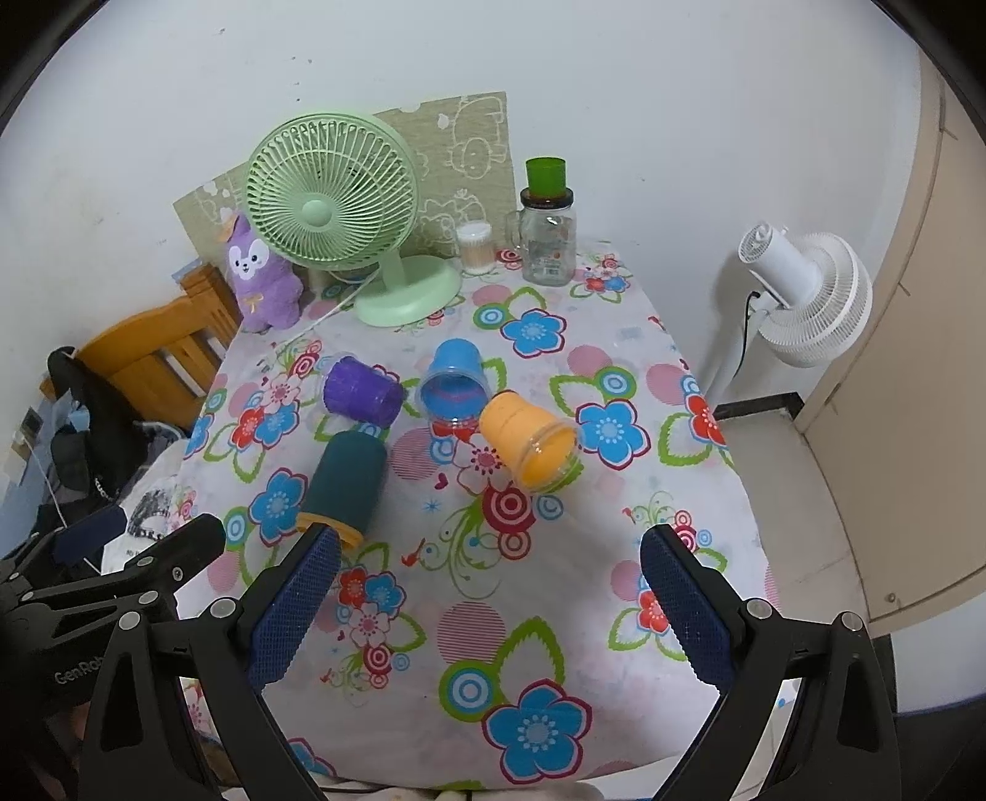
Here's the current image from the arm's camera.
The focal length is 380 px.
Would it be false to say the orange cup located at column 535, row 443 is to the left of the purple cup located at column 354, row 390 from the camera's view?
Answer:
Yes.
Which of the blue cup located at column 453, row 393 or the green fan located at column 330, row 182 sits with a smaller gap to the image's upper border?
Answer:
The green fan.
If x were measured rightward from the left edge, which of the green fan located at column 330, row 182 and the image centre would have the higher x, the object or the centre?
Answer:
The centre.
If the orange cup located at column 535, row 443 were pushed sideways until it fit snugly against the purple cup located at column 354, row 390, which way would it travel in the photo, right or left?
Answer:
Left.
When a scanner sweeps this picture from top to bottom, does it reach the purple cup located at column 354, row 390 later than the green fan located at column 330, row 182?
Answer:
Yes.
